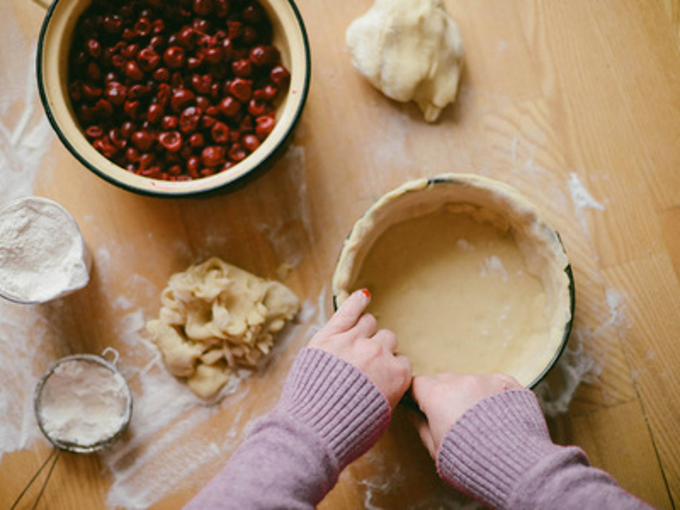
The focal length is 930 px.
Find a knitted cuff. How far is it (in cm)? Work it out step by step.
Position in the image: (335, 403)
Edges: (294, 362), (374, 442)
Size in pixels = √((374 - 294)² + (442 - 362)²) = 113 px
True size ≈ 8.4 cm
Distance from the camera = focal length · true size / size in pixels = 930 · 8.4 / 113 = 69.1 cm
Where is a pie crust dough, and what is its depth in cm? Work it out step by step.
Position in the image: (463, 277)
Edges: (359, 220), (566, 334)
Size in pixels = √((566 - 359)² + (334 - 220)²) = 236 px
True size ≈ 19.3 cm
Distance from the camera = focal length · true size / size in pixels = 930 · 19.3 / 236 = 76.1 cm
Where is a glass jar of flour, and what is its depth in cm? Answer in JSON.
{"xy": [31, 250], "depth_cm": 74.0}
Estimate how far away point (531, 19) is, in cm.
78.4
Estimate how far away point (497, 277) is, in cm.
76.3
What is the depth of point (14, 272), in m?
0.74
